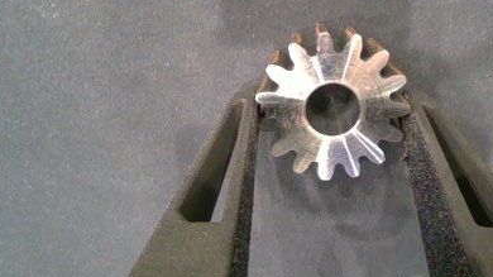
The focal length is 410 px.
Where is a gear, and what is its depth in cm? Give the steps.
Location: (333, 108)
Endpoints: (296, 151), (371, 54)
Size in pixels = sqrt((371 - 296)^2 + (151 - 54)^2) = 123 px
Real size ≈ 3.6 cm
Depth = focal length * real size / size in pixels = 410 * 3.6 / 123 = 12.0 cm
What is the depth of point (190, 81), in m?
0.14
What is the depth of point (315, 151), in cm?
12.1
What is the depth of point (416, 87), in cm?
13.6
